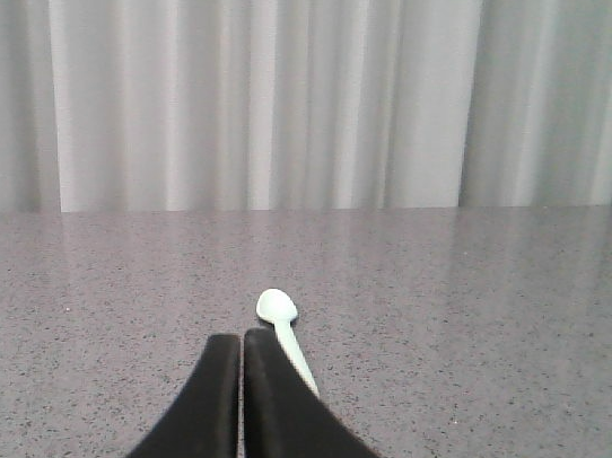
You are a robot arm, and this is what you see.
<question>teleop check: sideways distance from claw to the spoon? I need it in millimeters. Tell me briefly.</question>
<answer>33 millimeters to the right, approximately.</answer>
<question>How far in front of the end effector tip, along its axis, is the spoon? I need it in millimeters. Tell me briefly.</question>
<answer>About 288 millimeters.</answer>
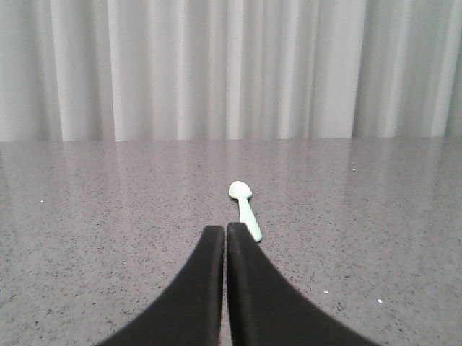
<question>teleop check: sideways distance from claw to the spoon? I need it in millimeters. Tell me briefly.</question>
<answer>29 millimeters to the right, approximately.</answer>
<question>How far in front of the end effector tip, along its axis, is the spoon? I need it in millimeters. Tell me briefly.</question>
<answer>About 346 millimeters.</answer>
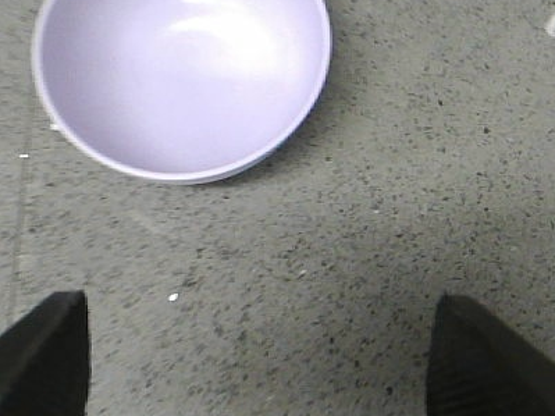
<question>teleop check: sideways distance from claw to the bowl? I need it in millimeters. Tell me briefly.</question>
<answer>42 millimeters to the left, approximately.</answer>
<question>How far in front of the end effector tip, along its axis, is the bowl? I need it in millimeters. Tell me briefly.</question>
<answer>About 256 millimeters.</answer>
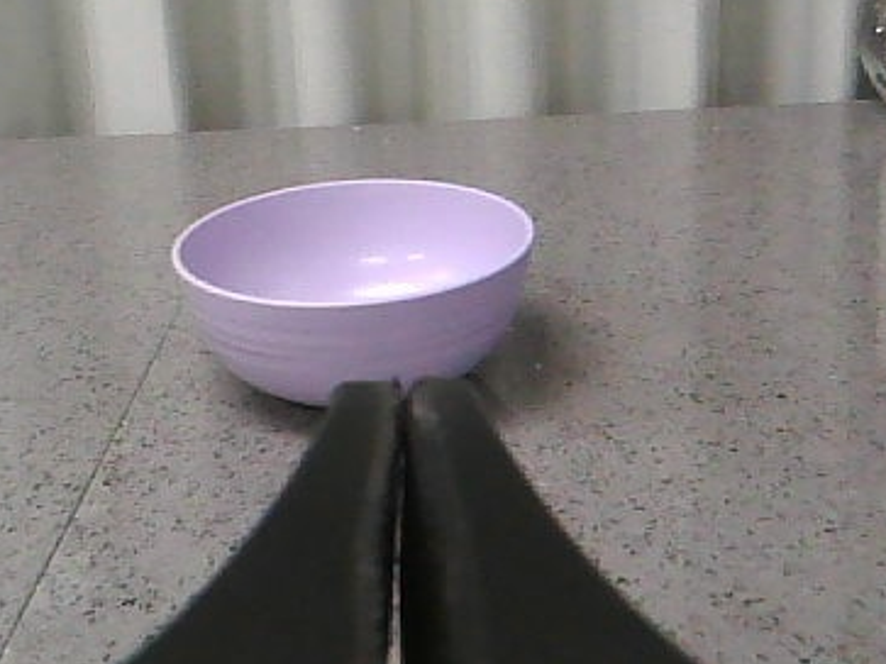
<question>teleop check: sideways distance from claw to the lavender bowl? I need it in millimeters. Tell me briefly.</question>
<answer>29 millimeters to the left, approximately.</answer>
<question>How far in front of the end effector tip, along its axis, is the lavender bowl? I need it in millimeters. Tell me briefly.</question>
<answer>About 343 millimeters.</answer>
